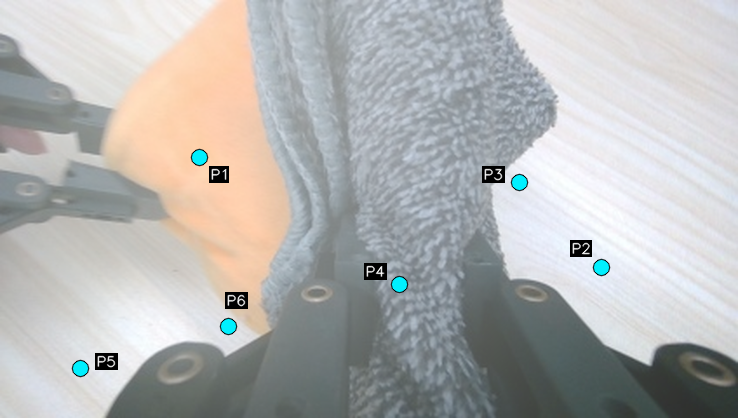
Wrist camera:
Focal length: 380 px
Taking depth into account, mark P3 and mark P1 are 167 mm apart.
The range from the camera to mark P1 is 128 mm.
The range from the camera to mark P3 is 214 mm.
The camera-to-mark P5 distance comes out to 184 mm.
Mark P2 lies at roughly 202 mm from the camera.
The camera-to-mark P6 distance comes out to 191 mm.
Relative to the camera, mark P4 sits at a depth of 74 mm.
